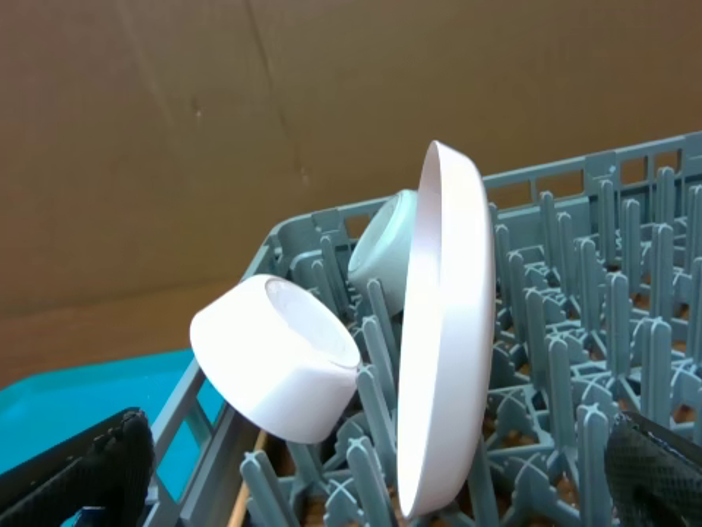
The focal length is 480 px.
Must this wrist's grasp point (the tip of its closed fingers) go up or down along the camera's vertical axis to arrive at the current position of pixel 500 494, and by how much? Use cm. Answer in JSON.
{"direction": "down", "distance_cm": 10.4}

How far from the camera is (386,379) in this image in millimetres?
327

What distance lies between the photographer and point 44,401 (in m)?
0.508

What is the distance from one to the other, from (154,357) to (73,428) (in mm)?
93

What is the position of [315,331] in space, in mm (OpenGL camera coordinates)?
(-22, -43, -301)

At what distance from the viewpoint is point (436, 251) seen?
0.996ft

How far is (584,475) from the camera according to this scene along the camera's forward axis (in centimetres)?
22.4

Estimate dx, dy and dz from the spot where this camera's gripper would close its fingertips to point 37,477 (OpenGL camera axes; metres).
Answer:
(-0.049, 0.005, 0.027)

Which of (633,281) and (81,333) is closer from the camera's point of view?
(633,281)

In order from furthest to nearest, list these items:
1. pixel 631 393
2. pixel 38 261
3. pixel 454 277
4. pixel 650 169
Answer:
pixel 38 261
pixel 650 169
pixel 631 393
pixel 454 277

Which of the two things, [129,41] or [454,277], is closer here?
[454,277]

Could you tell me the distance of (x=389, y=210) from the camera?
40.4 cm

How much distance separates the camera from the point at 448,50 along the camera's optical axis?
1.696 ft

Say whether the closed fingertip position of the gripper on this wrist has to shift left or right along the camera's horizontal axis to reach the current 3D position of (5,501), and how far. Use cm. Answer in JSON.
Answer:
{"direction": "left", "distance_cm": 4.9}

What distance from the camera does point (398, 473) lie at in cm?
26.1

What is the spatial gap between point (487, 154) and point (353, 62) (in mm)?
191

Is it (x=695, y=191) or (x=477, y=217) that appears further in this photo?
(x=695, y=191)

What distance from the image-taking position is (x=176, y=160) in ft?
2.044

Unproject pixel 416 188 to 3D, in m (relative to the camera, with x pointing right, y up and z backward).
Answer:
(0.083, 0.095, -0.595)

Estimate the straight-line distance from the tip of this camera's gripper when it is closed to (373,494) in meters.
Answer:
0.173

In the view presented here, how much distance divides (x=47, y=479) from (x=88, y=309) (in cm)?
74.5

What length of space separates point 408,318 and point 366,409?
7.4 cm

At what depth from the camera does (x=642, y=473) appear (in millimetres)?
80

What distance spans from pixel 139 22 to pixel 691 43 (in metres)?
0.606

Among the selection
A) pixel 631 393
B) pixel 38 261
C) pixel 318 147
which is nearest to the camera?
pixel 631 393

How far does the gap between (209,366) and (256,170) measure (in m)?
0.394

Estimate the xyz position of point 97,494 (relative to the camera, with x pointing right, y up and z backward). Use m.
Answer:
(-0.042, -0.038, -0.081)
